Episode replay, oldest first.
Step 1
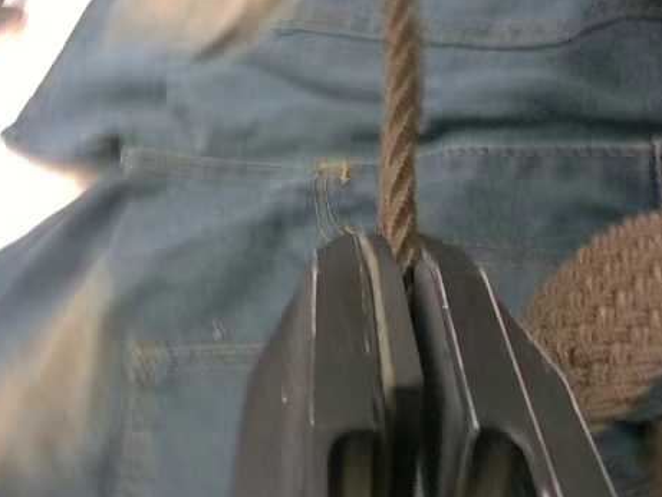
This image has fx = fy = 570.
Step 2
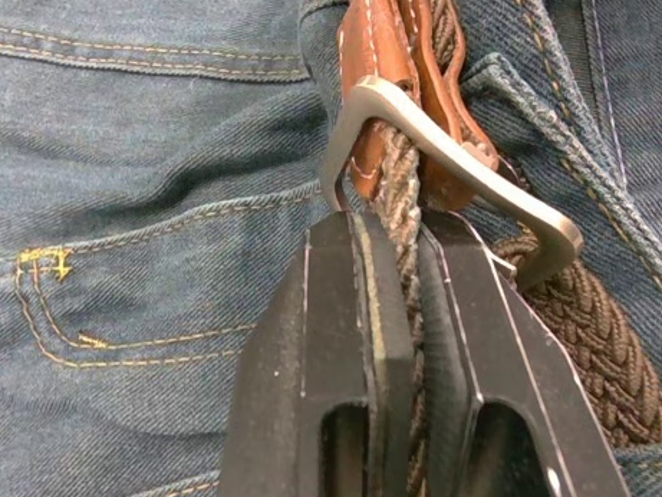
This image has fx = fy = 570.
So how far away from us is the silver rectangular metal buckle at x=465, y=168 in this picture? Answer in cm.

Around 7.7 cm.

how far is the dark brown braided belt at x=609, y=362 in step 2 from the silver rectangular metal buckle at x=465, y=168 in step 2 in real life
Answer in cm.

Around 3.6 cm.

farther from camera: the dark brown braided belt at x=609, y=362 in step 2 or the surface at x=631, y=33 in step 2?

The surface at x=631, y=33 in step 2.

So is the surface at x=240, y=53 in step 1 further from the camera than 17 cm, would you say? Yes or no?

Yes.

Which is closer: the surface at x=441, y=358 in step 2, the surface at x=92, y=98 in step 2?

The surface at x=441, y=358 in step 2.

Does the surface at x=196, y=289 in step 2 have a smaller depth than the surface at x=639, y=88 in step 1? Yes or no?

Yes.

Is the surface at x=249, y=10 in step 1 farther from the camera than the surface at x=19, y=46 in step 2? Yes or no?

Yes.

